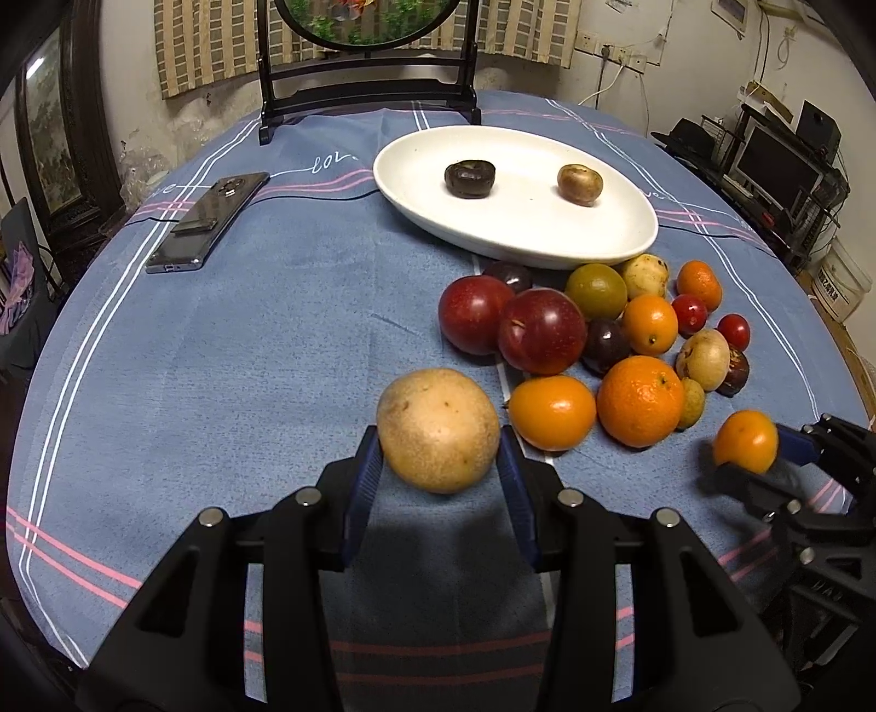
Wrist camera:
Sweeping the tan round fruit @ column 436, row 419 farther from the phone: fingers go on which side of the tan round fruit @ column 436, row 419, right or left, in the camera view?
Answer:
left
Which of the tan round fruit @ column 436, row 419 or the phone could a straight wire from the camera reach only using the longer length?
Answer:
the phone
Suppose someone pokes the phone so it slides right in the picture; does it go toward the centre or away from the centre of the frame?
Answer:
toward the centre
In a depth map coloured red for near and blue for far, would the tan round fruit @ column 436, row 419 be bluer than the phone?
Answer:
no
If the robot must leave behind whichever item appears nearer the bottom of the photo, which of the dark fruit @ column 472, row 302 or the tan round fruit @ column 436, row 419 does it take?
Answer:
the dark fruit
